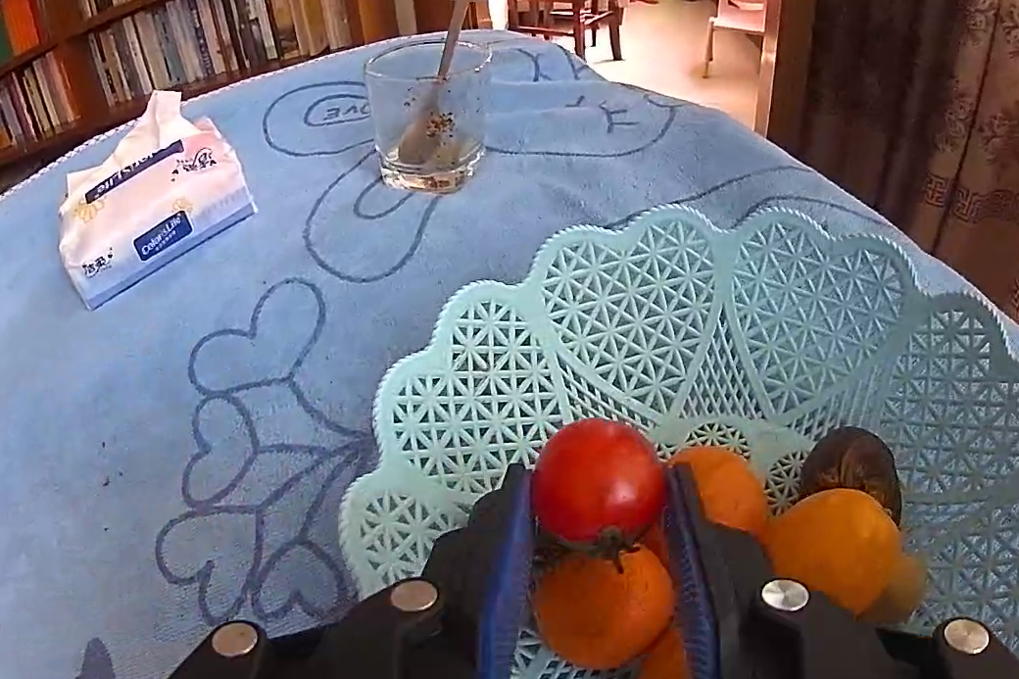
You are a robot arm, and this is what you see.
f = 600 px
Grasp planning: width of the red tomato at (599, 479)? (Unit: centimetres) 2.6 centimetres
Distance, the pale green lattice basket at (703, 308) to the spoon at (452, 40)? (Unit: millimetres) 236 millimetres
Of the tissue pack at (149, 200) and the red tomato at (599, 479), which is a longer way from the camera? The tissue pack
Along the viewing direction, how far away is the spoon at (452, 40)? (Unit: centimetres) 33.0 centimetres
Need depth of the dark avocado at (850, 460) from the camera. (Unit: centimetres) 16.9 centimetres
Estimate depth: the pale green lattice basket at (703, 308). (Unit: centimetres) 22.2 centimetres
